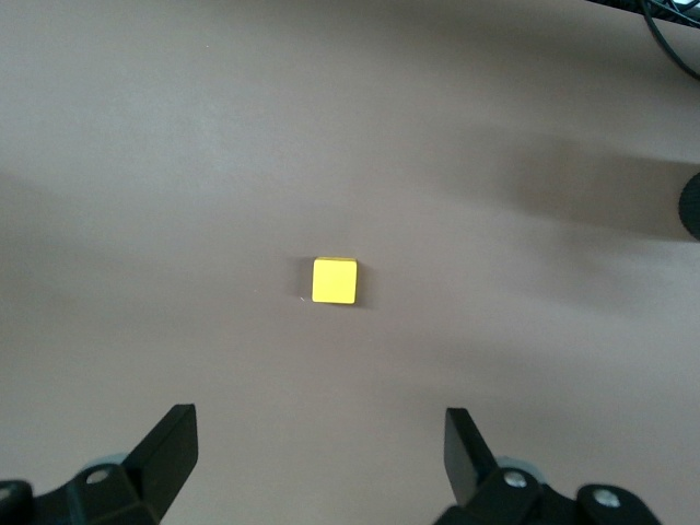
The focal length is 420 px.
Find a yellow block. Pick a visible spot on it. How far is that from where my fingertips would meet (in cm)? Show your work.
Where the fingertips would meet: pixel (324, 418), depth ≈ 16.4 cm
Yellow block: pixel (334, 273), depth ≈ 47.1 cm
Ahead = object depth - fingertip depth = 47.1 - 16.4 = 30.7 cm
Right of the fingertips ≈ -1.0 cm
Down from the fingertips ≈ -4.9 cm
Distance = sqrt(ahead^2 + right^2 + down^2) = sqrt(30.7^2 + (-1.0)^2 + (-4.9)^2) = 31.1 cm
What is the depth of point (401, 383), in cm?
54.8
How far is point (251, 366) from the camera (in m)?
0.551
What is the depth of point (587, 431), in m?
0.547
